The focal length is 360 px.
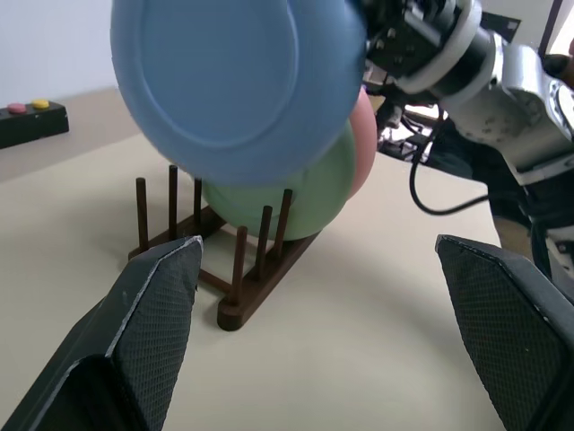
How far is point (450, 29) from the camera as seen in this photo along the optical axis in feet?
0.734

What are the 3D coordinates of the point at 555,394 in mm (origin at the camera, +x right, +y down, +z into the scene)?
(47, 31, 61)

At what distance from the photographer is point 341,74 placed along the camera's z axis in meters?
0.215

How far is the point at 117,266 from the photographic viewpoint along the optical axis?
316mm

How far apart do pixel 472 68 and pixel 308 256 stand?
22.5cm

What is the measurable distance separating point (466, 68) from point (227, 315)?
24.5 cm

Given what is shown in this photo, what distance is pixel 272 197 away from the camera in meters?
0.340

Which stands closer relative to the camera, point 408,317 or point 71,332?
point 71,332

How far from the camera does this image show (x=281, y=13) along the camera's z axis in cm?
19.6

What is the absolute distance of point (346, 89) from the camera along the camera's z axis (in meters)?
0.221

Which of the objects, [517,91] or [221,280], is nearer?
[517,91]

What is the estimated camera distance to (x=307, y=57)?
205mm

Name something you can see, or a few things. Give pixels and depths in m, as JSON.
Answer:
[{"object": "green plate", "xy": [296, 193], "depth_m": 0.332}, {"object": "pink plate", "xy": [364, 148], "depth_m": 0.336}]

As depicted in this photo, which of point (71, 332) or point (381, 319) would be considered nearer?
point (71, 332)

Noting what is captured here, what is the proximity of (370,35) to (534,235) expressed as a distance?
0.215 meters

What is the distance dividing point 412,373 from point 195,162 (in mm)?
230

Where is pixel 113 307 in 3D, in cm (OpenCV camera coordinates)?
(-3.1, 1.6, 6.3)

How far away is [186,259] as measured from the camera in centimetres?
8.9
